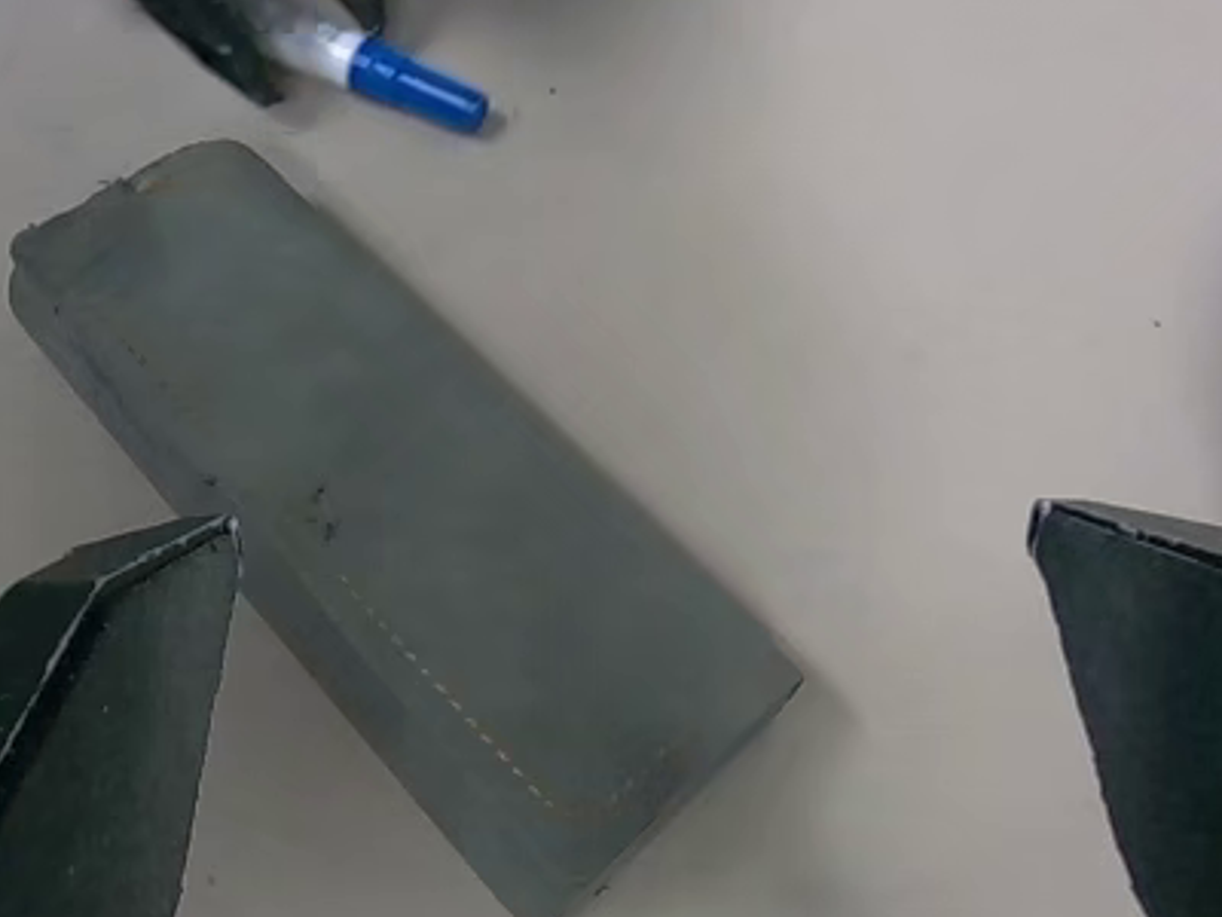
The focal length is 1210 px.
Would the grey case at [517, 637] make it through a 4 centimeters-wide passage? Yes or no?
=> No.
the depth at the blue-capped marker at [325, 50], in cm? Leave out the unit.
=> 25.3
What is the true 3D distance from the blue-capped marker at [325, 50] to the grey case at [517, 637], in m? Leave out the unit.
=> 0.137
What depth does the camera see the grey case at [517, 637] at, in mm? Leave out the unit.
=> 183
